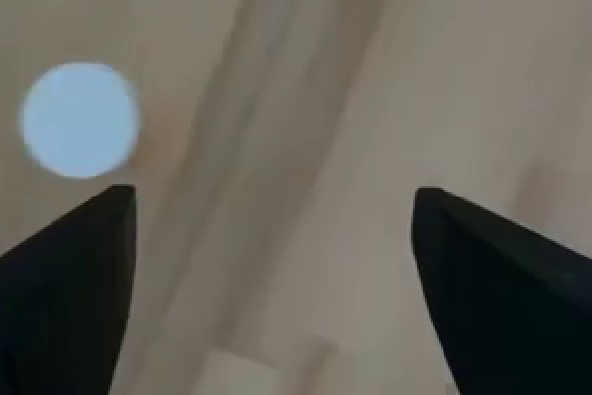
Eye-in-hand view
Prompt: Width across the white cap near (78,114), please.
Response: ~1.8 inches.

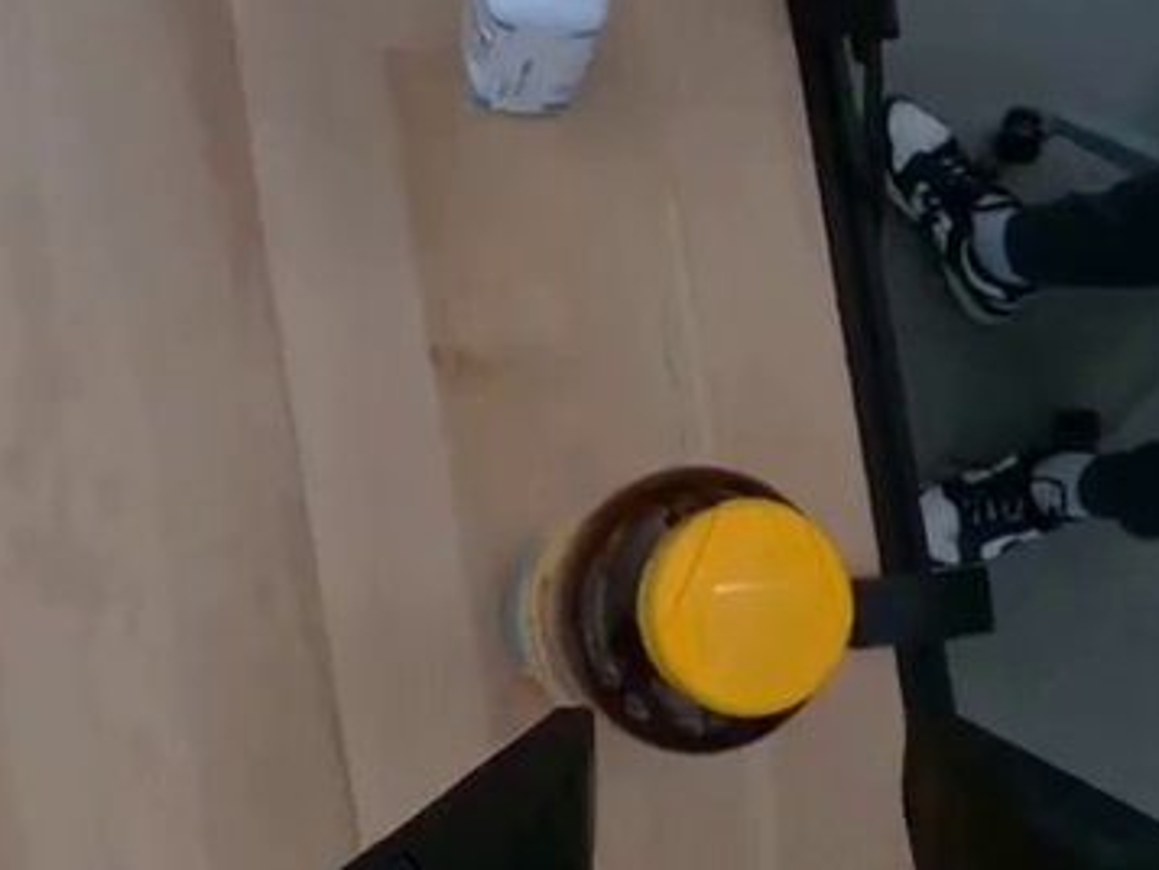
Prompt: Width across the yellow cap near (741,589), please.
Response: ~1.9 inches.

